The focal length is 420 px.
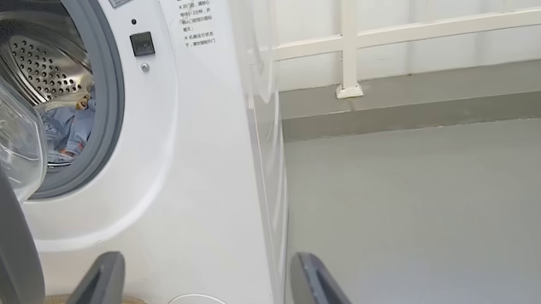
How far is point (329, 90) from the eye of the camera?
4.091ft

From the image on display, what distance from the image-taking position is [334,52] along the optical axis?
118.4 cm

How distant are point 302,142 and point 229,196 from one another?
764 mm

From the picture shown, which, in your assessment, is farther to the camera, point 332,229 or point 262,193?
point 332,229

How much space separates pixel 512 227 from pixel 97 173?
0.697 meters

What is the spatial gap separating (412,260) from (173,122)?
1.615 feet

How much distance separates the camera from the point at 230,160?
0.442 m

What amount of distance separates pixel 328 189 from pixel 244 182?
21.10 inches

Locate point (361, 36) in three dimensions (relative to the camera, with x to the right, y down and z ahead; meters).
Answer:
(0.232, -0.297, 1.185)

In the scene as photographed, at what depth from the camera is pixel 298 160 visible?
1113mm

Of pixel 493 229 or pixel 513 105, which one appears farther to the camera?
pixel 513 105

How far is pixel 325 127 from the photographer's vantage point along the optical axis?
116.1 centimetres

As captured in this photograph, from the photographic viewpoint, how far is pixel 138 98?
1.426ft

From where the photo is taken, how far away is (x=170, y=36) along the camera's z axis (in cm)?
38.9

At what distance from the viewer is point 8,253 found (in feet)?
0.738

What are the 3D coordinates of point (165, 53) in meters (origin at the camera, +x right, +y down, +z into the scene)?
(-0.102, -0.097, 0.411)

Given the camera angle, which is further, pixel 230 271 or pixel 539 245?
pixel 539 245

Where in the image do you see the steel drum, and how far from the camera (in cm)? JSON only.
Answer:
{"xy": [32, 60], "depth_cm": 69.8}
